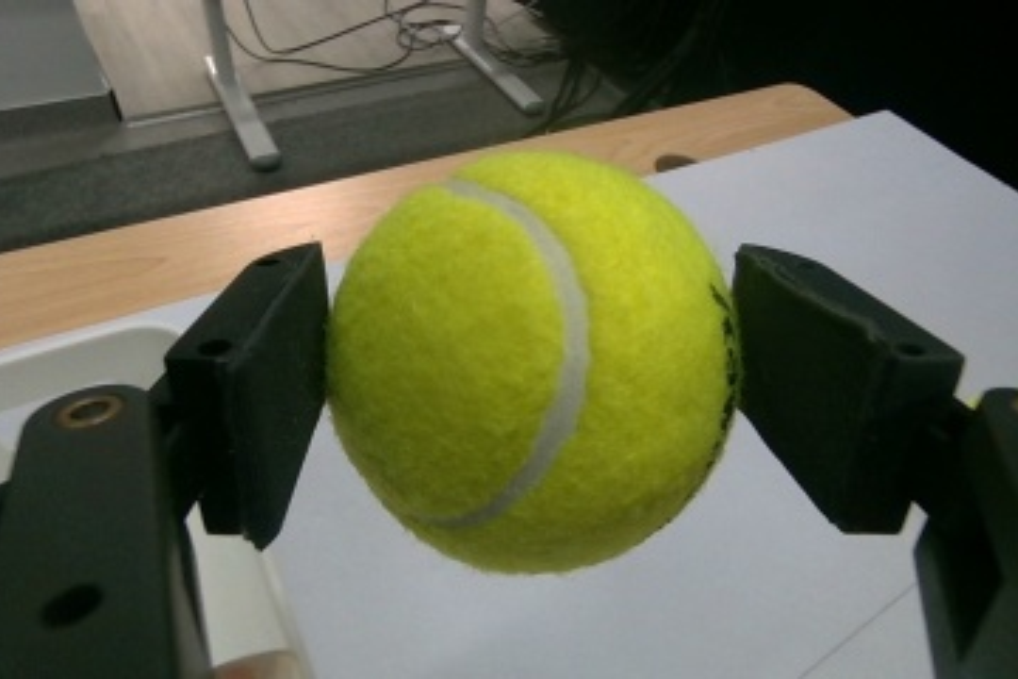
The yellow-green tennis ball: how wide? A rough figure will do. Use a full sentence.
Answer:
The estimated width of the yellow-green tennis ball is 65 mm.
